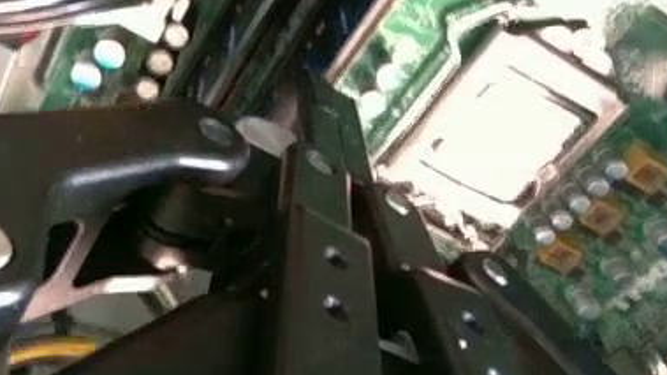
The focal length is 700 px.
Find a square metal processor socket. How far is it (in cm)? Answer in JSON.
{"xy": [497, 127], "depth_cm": 19.4}
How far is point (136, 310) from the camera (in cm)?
23.9
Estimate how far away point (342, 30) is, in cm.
16.7
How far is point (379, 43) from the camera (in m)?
0.18
